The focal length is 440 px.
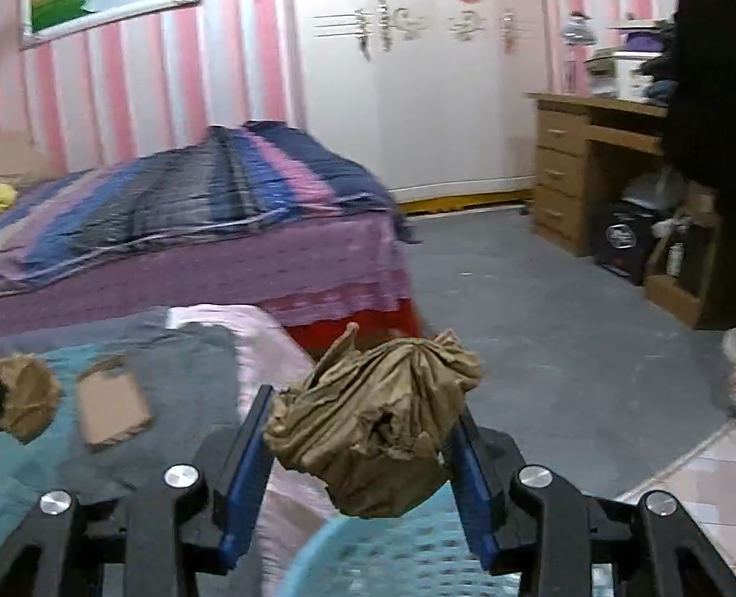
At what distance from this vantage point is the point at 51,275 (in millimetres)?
875

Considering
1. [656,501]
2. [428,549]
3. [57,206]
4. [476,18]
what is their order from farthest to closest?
[476,18] → [57,206] → [428,549] → [656,501]

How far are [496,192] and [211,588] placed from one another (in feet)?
8.811

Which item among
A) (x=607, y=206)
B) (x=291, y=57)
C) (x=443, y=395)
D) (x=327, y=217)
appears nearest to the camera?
(x=443, y=395)

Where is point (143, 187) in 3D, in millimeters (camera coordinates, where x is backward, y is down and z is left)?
(-1361, -382, 783)

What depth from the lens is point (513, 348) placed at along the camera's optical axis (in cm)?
131.8

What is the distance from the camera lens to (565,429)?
979 mm

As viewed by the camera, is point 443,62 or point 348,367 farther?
point 443,62

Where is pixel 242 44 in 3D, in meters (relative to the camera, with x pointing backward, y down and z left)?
(-2.419, -1.639, 0.804)

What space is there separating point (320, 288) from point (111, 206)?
0.724 meters

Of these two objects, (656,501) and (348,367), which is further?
(348,367)

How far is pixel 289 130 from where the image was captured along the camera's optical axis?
7.746 feet

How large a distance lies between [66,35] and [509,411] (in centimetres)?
324.3

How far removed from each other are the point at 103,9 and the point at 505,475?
10.593ft

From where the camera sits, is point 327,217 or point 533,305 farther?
point 533,305

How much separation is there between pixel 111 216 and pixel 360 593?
1129 millimetres

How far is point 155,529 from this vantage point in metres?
0.061

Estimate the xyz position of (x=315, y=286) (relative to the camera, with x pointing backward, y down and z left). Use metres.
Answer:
(-1.058, -0.030, 0.126)

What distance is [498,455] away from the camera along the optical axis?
87mm

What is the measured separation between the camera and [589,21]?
161.2 centimetres

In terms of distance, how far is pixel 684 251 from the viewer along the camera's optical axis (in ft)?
4.333

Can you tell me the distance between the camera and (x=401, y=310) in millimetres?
1124

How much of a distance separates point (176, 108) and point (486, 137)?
78.35 inches
